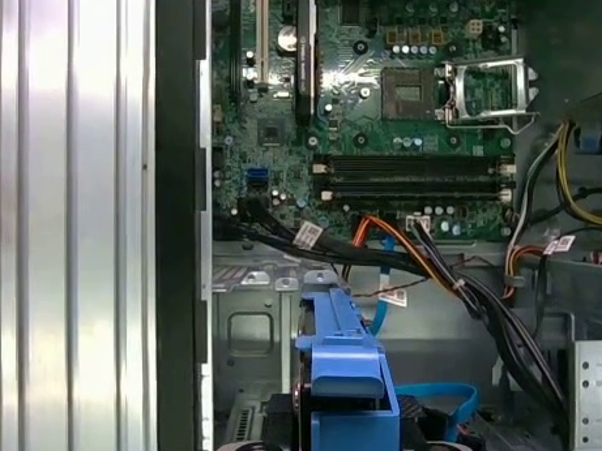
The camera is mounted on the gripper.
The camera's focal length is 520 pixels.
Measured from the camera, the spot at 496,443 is 37.5 cm away.
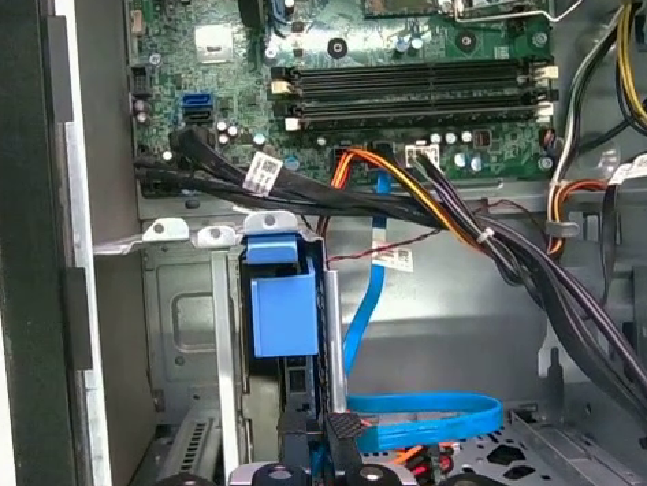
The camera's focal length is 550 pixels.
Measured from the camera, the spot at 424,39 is 31.9 cm away.
